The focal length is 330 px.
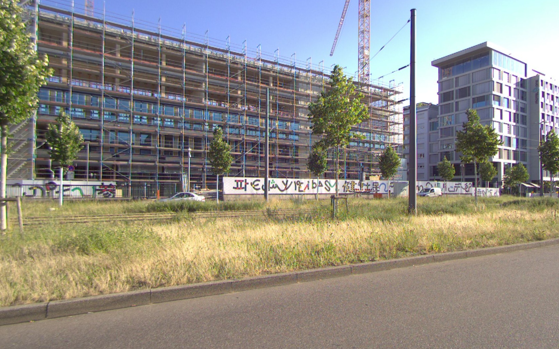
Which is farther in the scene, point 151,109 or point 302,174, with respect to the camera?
point 302,174

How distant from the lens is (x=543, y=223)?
33.2 ft

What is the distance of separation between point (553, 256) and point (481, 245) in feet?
4.23

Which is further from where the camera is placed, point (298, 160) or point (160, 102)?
point (298, 160)

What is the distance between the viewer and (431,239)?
7.07m

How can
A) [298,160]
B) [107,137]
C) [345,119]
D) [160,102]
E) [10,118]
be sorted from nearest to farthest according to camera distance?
[10,118], [345,119], [107,137], [160,102], [298,160]

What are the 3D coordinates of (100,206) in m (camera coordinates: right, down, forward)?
(-10.00, 1.70, 18.60)

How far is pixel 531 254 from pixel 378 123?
60.8 m

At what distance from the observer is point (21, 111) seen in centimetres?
810

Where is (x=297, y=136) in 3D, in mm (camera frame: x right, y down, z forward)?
(3000, -6054, 54494)

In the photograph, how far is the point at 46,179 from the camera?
33890 millimetres

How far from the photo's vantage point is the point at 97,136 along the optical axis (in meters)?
39.9

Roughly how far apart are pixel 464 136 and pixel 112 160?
126 feet

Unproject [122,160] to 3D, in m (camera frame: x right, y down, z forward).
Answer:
(-19.44, -1.64, 41.23)

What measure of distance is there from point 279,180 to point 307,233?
36.8m

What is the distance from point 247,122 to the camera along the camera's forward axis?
4883cm

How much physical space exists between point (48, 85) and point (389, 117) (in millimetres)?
56449

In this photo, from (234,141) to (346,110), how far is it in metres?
35.7

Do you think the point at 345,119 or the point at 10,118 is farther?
the point at 345,119

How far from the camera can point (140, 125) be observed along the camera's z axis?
4083cm

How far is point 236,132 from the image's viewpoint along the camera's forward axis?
4911cm

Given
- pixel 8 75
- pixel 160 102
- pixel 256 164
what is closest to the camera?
pixel 8 75

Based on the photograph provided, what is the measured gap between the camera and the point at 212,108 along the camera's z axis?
4872 centimetres
